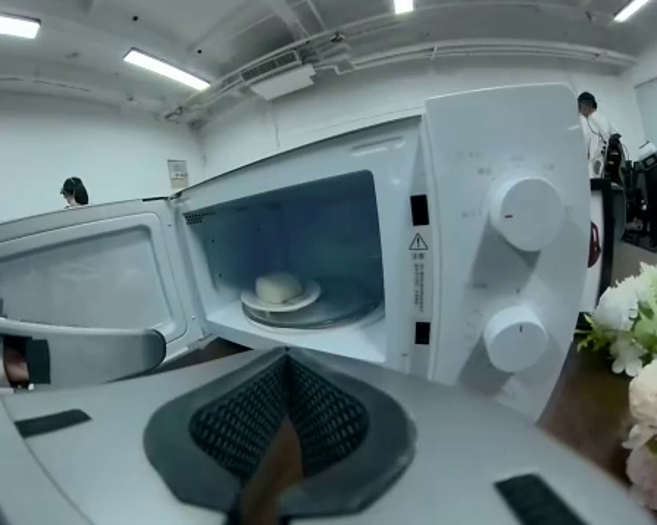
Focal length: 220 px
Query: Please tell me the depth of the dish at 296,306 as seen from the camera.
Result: 30.6 centimeters
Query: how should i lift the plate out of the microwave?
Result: grip the rim and keep it level
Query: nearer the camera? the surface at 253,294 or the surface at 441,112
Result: the surface at 441,112
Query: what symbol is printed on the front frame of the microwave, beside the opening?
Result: there's a warning triangle with an exclamation mark in it, with some small writing below.
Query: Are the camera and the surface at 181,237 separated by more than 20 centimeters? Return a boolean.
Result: true
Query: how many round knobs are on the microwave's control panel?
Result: two knobs
